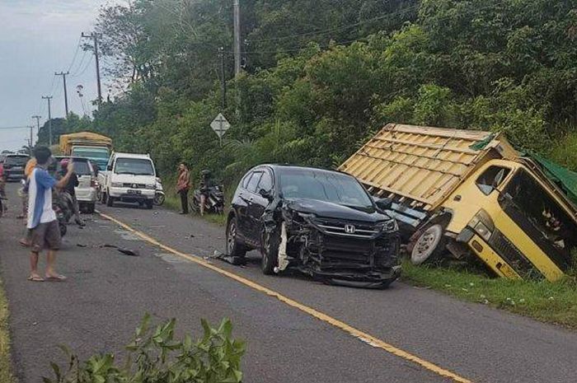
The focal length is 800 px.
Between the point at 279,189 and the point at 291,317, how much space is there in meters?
4.15

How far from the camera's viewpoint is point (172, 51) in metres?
47.5

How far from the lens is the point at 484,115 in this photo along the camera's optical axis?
19625 millimetres

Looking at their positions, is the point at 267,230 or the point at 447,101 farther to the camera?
the point at 447,101

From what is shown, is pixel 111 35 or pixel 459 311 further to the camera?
pixel 111 35

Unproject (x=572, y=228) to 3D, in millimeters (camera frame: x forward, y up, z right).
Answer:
(13586, -628, 4809)

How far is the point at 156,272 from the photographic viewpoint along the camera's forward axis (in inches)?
486

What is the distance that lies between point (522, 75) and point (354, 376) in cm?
1621

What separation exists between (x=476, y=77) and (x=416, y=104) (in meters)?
1.86

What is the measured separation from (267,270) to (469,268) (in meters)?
3.49

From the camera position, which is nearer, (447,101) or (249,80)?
(447,101)

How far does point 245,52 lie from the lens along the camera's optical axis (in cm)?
4331

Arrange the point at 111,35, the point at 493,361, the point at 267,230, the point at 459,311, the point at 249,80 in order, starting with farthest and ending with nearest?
the point at 111,35
the point at 249,80
the point at 267,230
the point at 459,311
the point at 493,361

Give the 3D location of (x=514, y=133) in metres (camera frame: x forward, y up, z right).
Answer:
(18.41, 1.32, 5.19)

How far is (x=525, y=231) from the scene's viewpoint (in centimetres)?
1271

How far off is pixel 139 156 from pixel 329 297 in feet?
71.2

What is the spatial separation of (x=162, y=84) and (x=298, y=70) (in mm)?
24671

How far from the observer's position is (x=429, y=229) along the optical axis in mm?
13820

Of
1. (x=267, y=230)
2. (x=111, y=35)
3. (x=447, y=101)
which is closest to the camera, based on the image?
(x=267, y=230)

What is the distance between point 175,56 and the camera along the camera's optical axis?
155ft

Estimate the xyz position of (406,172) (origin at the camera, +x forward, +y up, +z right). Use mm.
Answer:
(16359, 387, 2412)

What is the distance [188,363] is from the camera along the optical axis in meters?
4.42

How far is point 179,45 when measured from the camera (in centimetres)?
4688
